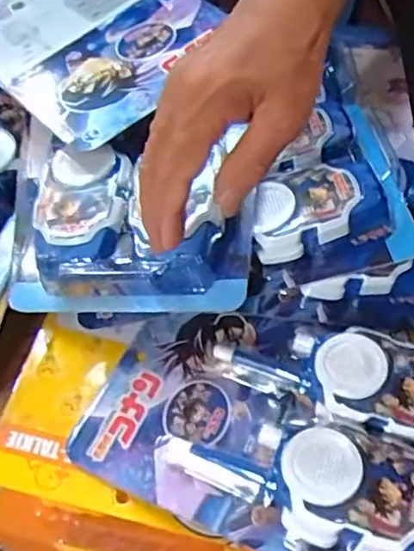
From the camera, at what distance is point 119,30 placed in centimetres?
47.7

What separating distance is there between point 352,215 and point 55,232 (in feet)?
0.659

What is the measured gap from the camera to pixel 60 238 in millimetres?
400

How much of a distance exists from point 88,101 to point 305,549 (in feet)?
1.090

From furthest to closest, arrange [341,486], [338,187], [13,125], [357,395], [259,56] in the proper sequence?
[13,125]
[338,187]
[357,395]
[341,486]
[259,56]

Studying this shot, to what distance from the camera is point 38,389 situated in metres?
0.394

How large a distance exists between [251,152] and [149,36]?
0.228 metres

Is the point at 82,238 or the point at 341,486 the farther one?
the point at 82,238

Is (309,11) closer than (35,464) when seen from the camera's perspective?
Yes

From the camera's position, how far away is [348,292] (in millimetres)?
433

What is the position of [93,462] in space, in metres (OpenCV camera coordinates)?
(-0.070, 0.115, 0.372)

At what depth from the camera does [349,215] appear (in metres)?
0.402

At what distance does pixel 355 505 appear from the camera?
328 millimetres

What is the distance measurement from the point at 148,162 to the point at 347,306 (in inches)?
8.15

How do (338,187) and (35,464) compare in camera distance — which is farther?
(338,187)

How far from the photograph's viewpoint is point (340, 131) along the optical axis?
45.2 centimetres

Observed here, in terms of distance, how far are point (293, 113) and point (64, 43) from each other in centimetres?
27.4

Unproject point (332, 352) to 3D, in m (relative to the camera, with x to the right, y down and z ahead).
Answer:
(0.082, 0.050, 0.391)

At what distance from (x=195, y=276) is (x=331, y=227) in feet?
0.322

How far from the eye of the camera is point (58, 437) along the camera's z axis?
1.236 ft

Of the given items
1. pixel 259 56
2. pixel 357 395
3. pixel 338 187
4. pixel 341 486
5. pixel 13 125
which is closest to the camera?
pixel 259 56

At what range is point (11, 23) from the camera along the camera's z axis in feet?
1.681

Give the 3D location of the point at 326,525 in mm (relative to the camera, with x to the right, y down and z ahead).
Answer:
(65, 136, 325)
